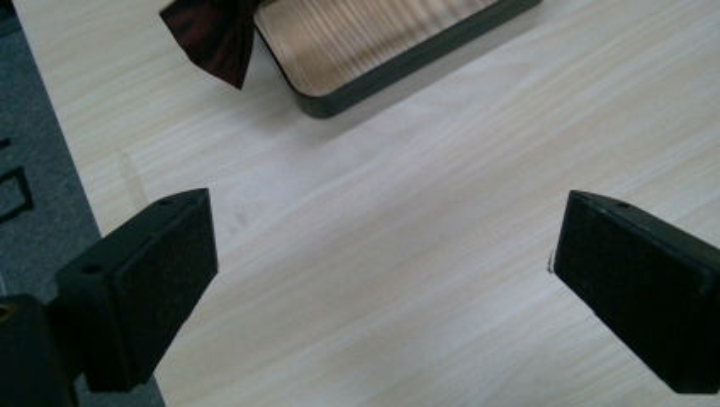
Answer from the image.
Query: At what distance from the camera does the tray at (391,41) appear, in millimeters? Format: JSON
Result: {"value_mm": 245}
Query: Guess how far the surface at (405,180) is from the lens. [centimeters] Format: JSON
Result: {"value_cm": 23.3}
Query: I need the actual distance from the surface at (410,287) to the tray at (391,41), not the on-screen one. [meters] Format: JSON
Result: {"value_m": 0.160}
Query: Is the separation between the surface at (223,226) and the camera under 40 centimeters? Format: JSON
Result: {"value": true}
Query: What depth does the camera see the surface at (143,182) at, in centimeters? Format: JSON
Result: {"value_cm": 23.7}
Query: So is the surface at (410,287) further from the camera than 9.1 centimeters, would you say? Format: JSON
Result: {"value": true}
